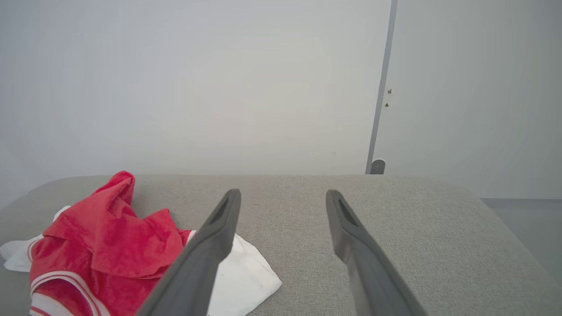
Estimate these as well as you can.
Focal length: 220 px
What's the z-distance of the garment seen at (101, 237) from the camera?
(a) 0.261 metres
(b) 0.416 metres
a
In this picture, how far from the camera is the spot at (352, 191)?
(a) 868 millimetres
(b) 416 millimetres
b
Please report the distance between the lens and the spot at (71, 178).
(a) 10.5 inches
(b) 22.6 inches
b
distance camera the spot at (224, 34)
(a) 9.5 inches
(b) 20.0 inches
b
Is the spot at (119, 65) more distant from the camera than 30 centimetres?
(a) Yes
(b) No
a
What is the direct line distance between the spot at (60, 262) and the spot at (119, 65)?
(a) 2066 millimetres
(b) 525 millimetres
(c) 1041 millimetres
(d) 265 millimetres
b
